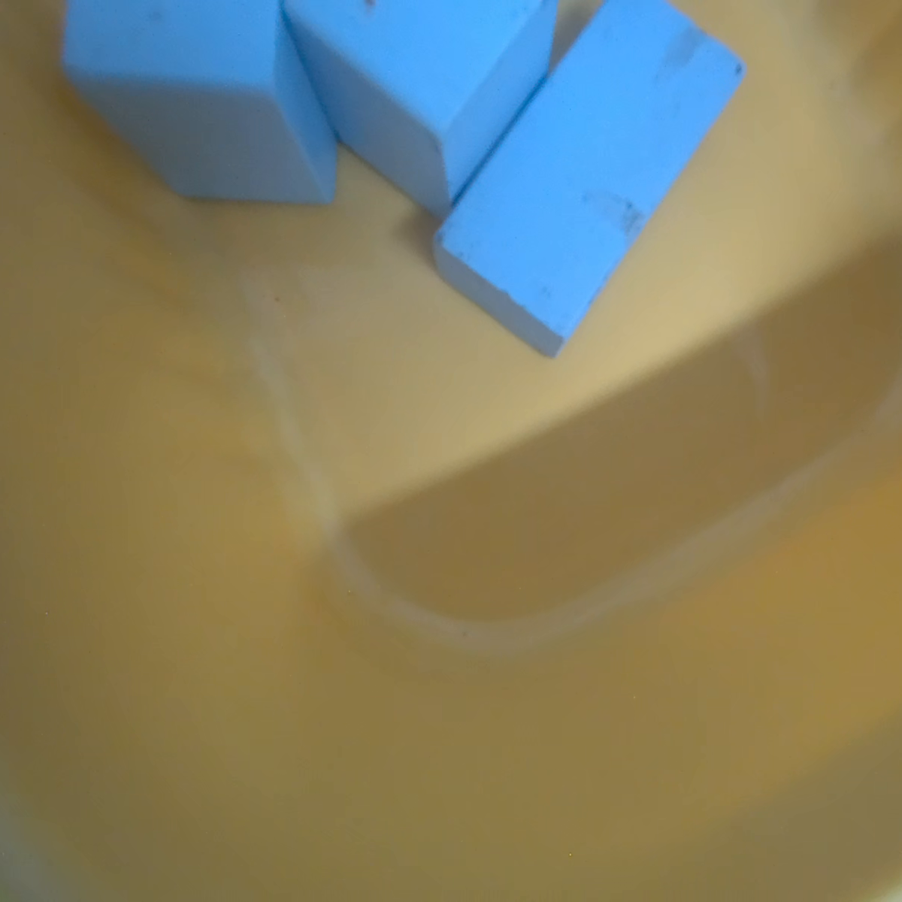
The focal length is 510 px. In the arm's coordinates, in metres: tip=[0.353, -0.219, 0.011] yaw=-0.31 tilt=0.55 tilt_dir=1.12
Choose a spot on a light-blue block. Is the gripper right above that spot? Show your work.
Light-blue block: pixel (561, 198)
Spot straight below the gripper: (509, 735)
Error right in the picture: about 0.008 m
Error up in the picture: about 0.092 m
Picture right, in the arm's axes = (cos(yaw), sin(yaw)) = (cos(-0.31), sin(-0.31)) = (0.952, -0.305)
Picture up, in the arm's axes = (-sin(yaw), cos(yaw)) = (0.305, 0.952)
Move = error right * picture right + error up * picture up = 0.008 * (0.952, -0.305) + 0.092 * (0.305, 0.952) = (0.036, 0.085) m
Goal = tip + move = (0.353, -0.219) + (0.036, 0.085) = (0.389, -0.134) m
Length of the move = sqrt(0.036^2 + 0.085^2) = 0.092 m
Lined up (within 0.02 m)? 0.092 >= 0.02, so no
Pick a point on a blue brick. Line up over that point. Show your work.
Blue brick: pixel (426, 73)
Spot straight below the gripper: (509, 735)
Error right in the picture: about -0.013 m
Error up in the picture: about 0.101 m
Picture right, in the arm's axes = (cos(yaw), sin(yaw)) = (cos(-0.31), sin(-0.31)) = (0.952, -0.305)
Picture up, in the arm's axes = (-sin(yaw), cos(yaw)) = (0.305, 0.952)
Move = error right * picture right + error up * picture up = -0.013 * (0.952, -0.305) + 0.101 * (0.305, 0.952) = (0.018, 0.100) m
Goal = tip + move = (0.353, -0.219) + (0.018, 0.100) = (0.371, -0.119) m
Length of the move = sqrt(0.018^2 + 0.100^2) = 0.102 m
Lined up to begin with (within 0.02 m)? 0.102 >= 0.02, so no
